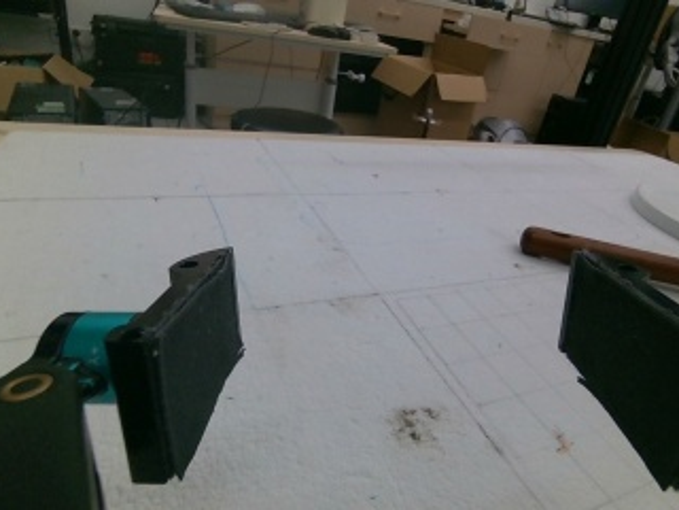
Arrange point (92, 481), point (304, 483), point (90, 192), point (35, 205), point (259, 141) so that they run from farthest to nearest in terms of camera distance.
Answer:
point (259, 141)
point (90, 192)
point (35, 205)
point (304, 483)
point (92, 481)

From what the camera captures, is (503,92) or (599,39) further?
(599,39)

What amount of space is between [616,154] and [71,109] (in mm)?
1445

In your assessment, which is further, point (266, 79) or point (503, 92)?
point (503, 92)

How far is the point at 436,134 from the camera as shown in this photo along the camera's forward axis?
7.417 ft

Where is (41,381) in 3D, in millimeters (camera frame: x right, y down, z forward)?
(-41, 17, 64)

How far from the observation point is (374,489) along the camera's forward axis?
143 mm

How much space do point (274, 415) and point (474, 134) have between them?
2.705 metres

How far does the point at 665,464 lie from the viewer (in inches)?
2.75

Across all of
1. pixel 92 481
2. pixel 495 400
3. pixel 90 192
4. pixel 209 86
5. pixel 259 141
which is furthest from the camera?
pixel 209 86

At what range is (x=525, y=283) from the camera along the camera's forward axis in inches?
10.57

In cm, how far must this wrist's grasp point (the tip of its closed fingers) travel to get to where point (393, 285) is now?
13.4

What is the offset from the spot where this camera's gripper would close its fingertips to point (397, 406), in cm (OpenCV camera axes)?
(0.8, 5.0, 6.0)

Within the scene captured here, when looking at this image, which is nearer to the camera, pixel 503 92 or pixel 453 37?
pixel 453 37

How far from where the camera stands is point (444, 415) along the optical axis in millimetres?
172

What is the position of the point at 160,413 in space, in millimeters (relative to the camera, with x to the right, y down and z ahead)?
(-26, 23, 67)

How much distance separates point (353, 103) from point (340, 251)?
8.454 ft

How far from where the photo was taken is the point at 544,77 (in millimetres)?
3098

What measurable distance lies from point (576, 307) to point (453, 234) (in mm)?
218

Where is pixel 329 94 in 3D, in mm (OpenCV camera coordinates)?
(-40, -709, 2038)

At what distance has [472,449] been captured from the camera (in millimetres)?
161

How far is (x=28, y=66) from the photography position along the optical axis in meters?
2.082

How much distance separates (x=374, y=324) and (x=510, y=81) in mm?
3186

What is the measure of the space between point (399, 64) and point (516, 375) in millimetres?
2417

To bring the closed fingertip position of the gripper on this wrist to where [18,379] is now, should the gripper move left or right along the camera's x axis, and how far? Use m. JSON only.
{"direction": "left", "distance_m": 0.058}

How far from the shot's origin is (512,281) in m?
0.268

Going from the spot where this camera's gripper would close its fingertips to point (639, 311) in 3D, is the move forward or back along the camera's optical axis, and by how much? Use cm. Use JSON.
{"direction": "back", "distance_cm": 3.6}
